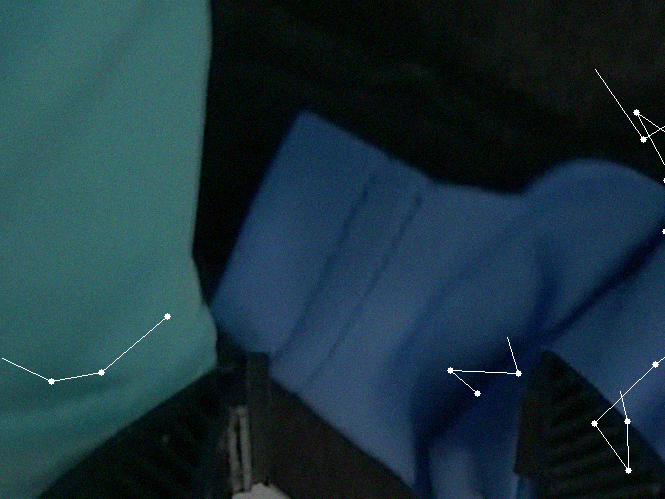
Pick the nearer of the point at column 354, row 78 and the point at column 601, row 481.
point at column 601, row 481
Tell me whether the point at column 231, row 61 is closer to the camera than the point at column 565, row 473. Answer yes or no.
No.
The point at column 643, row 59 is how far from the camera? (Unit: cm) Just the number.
13.6
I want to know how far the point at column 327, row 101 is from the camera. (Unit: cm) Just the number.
13.8
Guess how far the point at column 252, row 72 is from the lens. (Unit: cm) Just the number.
13.7
